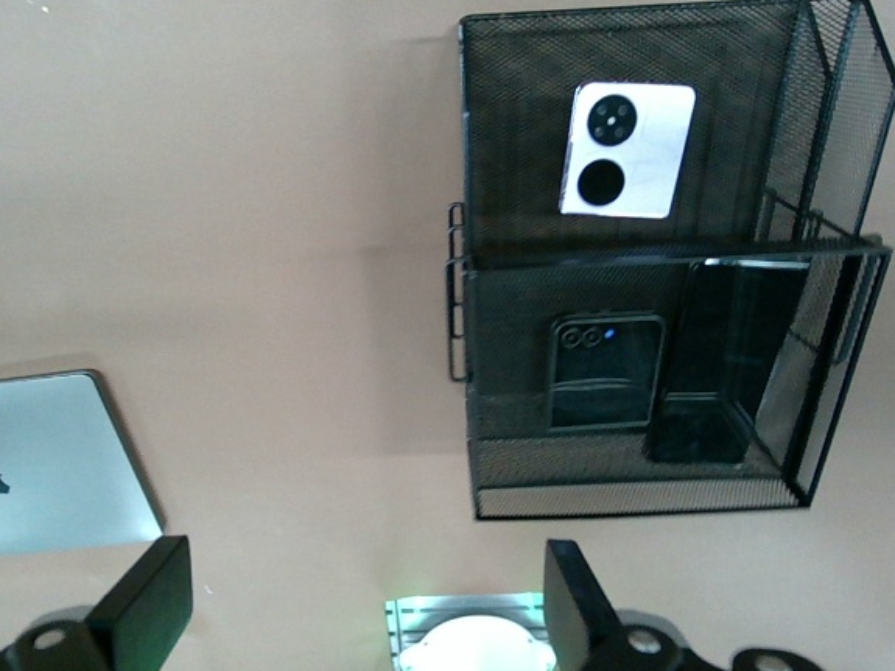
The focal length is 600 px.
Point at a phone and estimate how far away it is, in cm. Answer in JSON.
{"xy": [629, 129], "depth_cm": 38.2}
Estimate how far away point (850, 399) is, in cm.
57.0
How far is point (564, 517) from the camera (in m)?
0.445
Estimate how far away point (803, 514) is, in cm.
63.5
